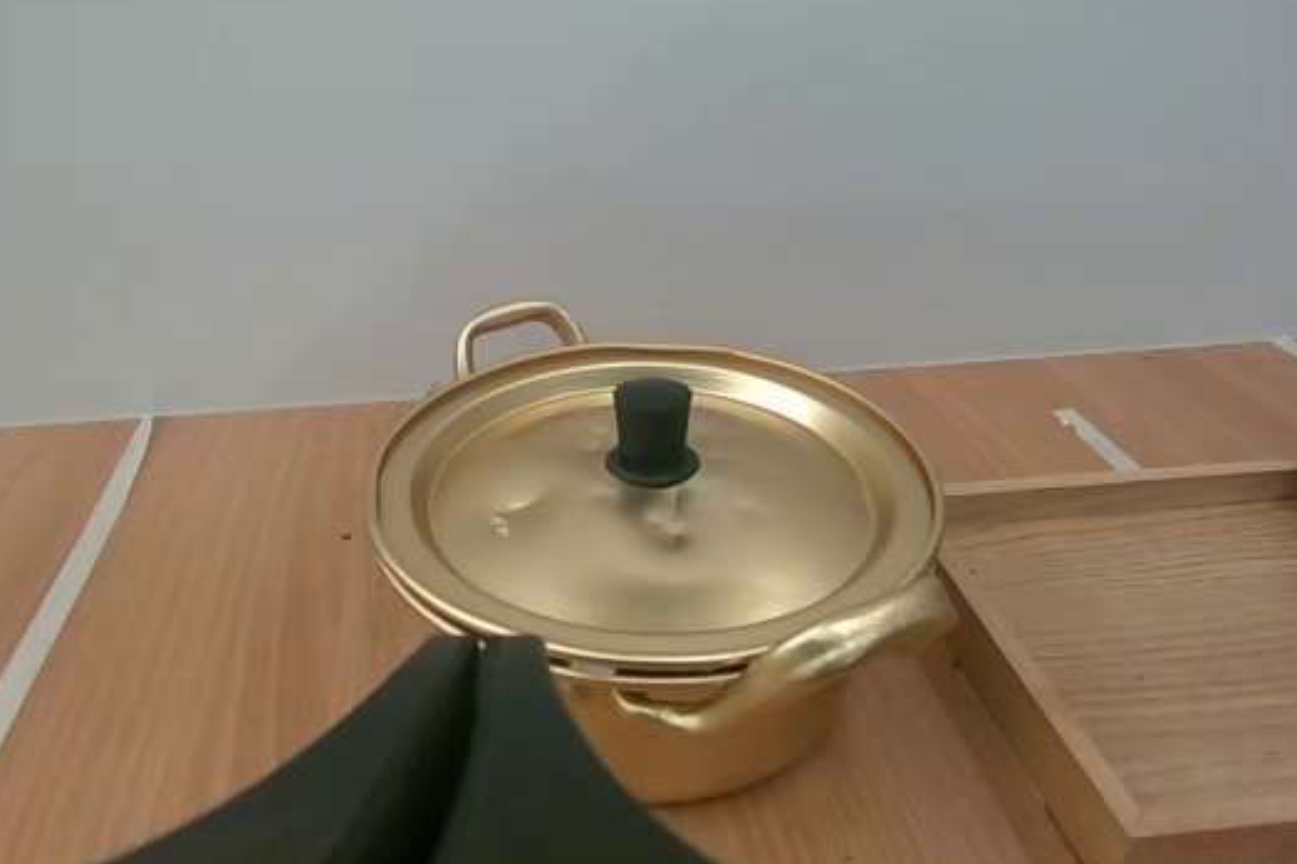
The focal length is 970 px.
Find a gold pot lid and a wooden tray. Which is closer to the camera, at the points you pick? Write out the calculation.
Gold pot lid: at (545, 513), depth ~ 27.4 cm
Wooden tray: at (1154, 639), depth ~ 31.7 cm
Compare the depths: 27.4 < 31.7
Answer: gold pot lid
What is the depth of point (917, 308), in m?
0.500
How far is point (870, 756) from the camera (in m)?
0.288
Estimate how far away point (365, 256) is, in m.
0.450
